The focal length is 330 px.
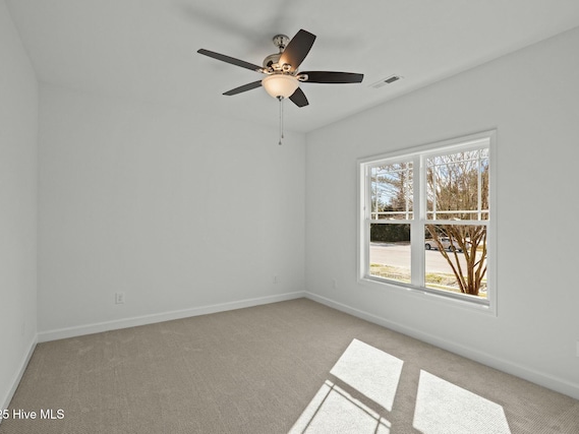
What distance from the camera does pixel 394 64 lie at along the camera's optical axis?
2935 mm

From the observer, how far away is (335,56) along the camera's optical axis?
2.80 metres

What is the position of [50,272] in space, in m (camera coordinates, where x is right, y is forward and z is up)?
(-2.50, 3.48, -0.59)

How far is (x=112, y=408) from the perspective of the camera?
7.32 ft

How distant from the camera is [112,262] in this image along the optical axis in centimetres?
382

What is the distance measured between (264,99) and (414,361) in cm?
317

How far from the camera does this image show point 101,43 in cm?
266

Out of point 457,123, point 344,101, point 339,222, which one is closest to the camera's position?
point 457,123

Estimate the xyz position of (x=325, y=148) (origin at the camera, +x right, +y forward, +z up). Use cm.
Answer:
(54, 487, 102)

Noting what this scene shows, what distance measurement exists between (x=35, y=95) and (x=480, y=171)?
4402 millimetres

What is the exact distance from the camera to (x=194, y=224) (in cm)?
434

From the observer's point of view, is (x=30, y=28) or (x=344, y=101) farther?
(x=344, y=101)

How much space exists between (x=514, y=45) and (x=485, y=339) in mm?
2490

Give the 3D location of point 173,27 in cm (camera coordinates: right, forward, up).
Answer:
(-86, 243, 140)

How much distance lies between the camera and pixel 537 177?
99.9 inches

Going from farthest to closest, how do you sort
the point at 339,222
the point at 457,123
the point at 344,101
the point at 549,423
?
the point at 339,222 → the point at 344,101 → the point at 457,123 → the point at 549,423

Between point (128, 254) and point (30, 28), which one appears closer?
point (30, 28)

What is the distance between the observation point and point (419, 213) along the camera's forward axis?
3.66m

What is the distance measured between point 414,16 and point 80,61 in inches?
111

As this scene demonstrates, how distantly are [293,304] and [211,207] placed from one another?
6.11ft

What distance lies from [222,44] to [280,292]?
11.7 feet

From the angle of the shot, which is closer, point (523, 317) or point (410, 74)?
point (523, 317)

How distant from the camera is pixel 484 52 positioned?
2692 millimetres
